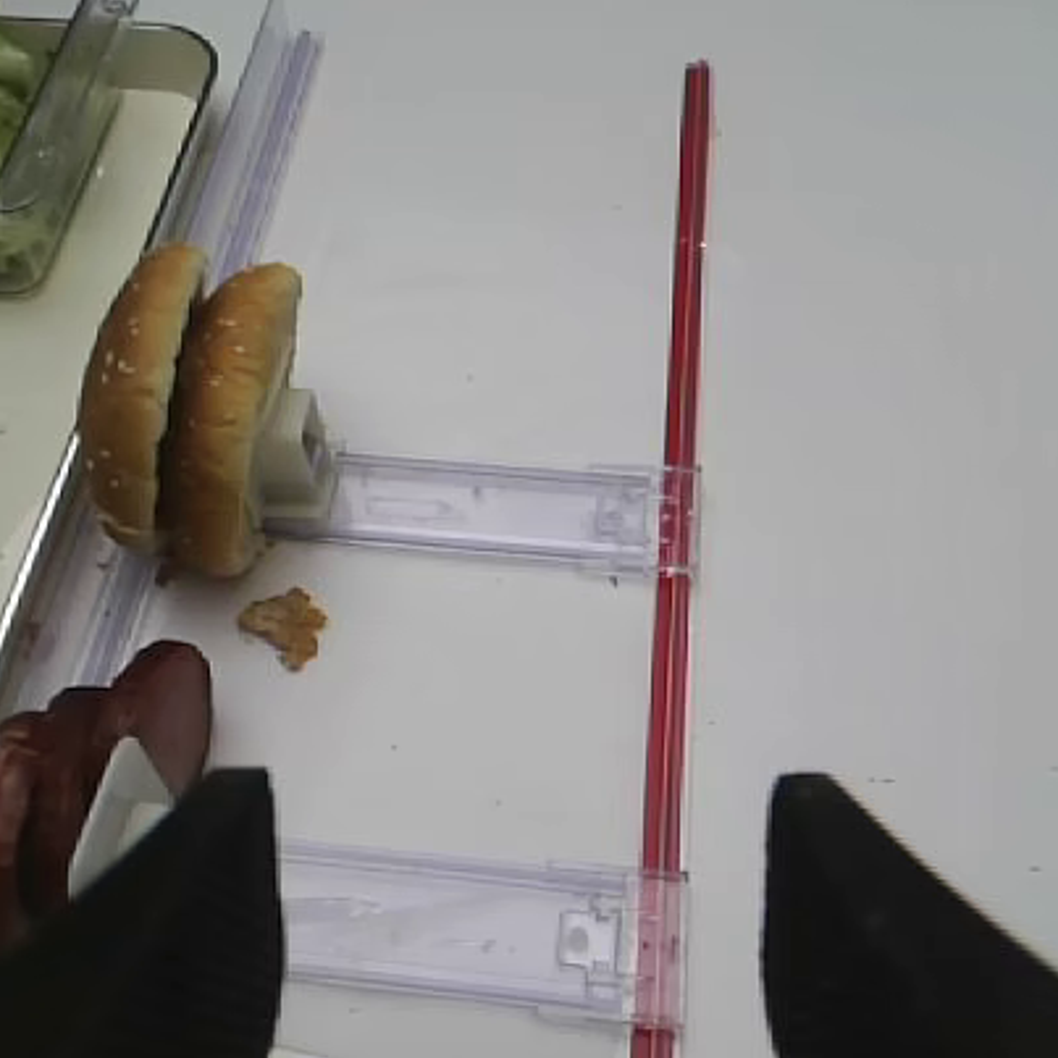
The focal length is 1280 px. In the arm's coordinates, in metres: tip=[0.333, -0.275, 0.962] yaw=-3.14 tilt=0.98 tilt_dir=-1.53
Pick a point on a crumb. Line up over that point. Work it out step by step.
Crumb: at (287, 626)
Where the gripper would land: below the image
Gap right in the image ≈ -0.078 m
Gap up in the image ≈ 0.148 m
Image right, in the arm's axes = (cos(yaw), sin(yaw)) = (cos(-3.14), sin(-3.14)) = (-1.000, -0.002)
Image up, in the arm's axes = (-sin(yaw), cos(yaw)) = (0.002, -1.000)
Move = gap right × image right + gap up × image up = -0.078 × (-1.000, -0.002) + 0.148 × (0.002, -1.000) = (0.078, -0.148) m
New position = tip + move = (0.333, -0.275) + (0.078, -0.148) = (0.411, -0.423) m
Distance to move = √(0.078² + (-0.148)²) = 0.167 m
Lined up before the move (within 0.02 m)? 0.167 ≥ 0.02, so no
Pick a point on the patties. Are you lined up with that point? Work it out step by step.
Patties: at (74, 767)
Where the gripper would land: below the image
Gap right in the image ≈ -0.109 m
Gap up in the image ≈ 0.080 m
Image right, in the arm's axes = (cos(yaw), sin(yaw)) = (cos(-3.14), sin(-3.14)) = (-1.000, -0.002)
Image up, in the arm's axes = (-sin(yaw), cos(yaw)) = (0.002, -1.000)
Move = gap right × image right + gap up × image up = -0.109 × (-1.000, -0.002) + 0.080 × (0.002, -1.000) = (0.109, -0.080) m
New position = tip + move = (0.333, -0.275) + (0.109, -0.080) = (0.442, -0.355) m
Distance to move = √(0.109² + (-0.080)²) = 0.135 m
Lined up (within 0.02 m)? 0.135 ≥ 0.02, so no
